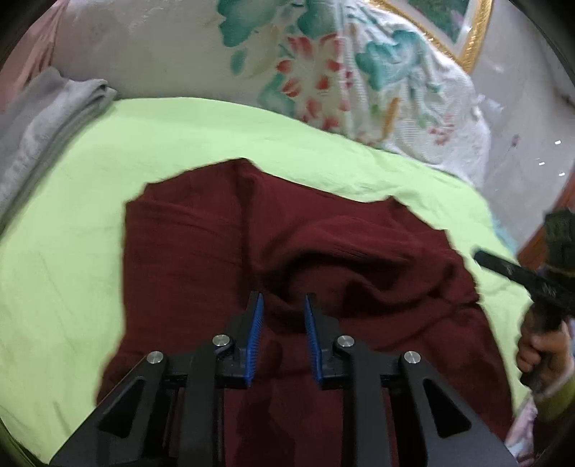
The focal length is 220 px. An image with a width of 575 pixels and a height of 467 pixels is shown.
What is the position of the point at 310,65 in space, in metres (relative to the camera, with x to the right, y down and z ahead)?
(0.053, -0.346, 0.331)

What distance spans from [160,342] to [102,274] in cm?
8.5

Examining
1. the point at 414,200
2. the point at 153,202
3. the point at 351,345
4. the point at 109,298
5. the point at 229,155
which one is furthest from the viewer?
the point at 414,200

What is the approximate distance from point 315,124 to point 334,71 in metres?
0.131

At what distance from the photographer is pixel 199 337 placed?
13.5 cm

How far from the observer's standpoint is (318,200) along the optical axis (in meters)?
0.279

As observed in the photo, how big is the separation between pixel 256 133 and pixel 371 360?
1.184 feet

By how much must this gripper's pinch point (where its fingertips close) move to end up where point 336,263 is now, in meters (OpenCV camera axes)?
(0.042, -0.019, 0.042)

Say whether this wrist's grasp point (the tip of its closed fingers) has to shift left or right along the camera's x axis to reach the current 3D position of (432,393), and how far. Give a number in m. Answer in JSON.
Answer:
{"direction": "right", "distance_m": 0.050}

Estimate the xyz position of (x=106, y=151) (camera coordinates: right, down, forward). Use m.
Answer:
(-0.242, -0.128, 0.217)

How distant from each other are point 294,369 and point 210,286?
0.287 ft

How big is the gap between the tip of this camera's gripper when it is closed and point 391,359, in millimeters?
74

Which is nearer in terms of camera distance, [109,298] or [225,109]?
[109,298]

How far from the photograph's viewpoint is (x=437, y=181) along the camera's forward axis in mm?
518

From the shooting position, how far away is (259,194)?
0.221m

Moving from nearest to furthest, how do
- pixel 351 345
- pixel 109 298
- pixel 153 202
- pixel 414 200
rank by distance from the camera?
pixel 351 345 < pixel 109 298 < pixel 153 202 < pixel 414 200

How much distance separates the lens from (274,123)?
0.375 metres

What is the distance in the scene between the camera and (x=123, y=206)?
0.190 m

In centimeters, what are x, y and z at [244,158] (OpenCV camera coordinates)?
(-4.9, -10.8, 26.7)

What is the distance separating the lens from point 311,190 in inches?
11.43

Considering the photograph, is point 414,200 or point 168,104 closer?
point 168,104

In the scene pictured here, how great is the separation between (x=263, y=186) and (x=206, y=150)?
0.120 meters

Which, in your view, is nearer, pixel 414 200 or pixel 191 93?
pixel 191 93

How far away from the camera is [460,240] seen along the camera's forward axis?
0.376m

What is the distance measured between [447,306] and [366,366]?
0.836ft

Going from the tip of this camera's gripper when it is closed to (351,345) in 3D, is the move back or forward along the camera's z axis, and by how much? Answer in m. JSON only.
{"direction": "back", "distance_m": 0.058}

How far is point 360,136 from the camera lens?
468 millimetres
